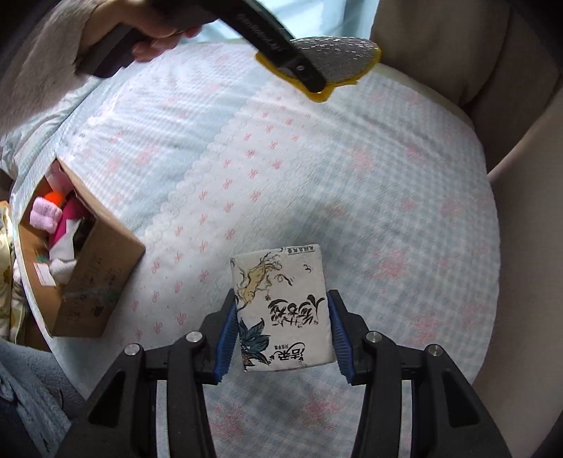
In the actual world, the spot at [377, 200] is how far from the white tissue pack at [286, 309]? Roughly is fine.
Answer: roughly 254 mm
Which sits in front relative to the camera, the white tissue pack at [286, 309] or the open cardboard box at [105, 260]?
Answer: the white tissue pack
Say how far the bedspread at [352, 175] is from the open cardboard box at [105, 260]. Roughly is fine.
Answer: roughly 361 mm
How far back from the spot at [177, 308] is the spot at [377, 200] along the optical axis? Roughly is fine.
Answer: roughly 40 mm
